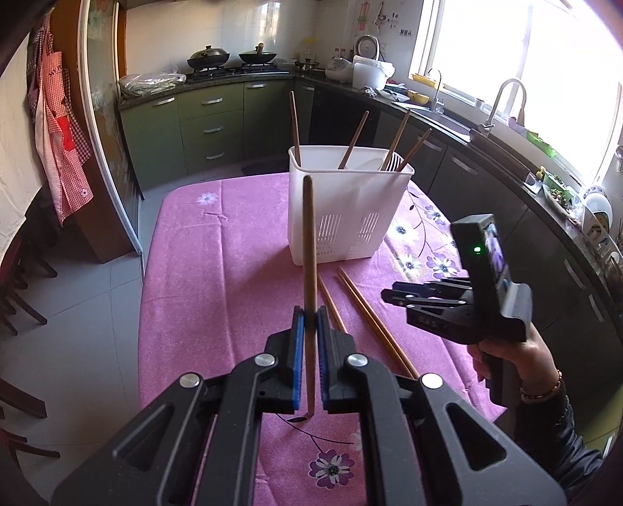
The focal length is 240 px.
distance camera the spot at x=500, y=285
Roughly 15.1 cm from the viewpoint.

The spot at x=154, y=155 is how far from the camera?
Roughly 133.7 cm.

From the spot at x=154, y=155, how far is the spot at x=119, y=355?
They're about 131.8 cm apart.

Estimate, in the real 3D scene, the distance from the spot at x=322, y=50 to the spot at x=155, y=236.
222.7 cm

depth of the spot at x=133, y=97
The depth is 97.7 cm.

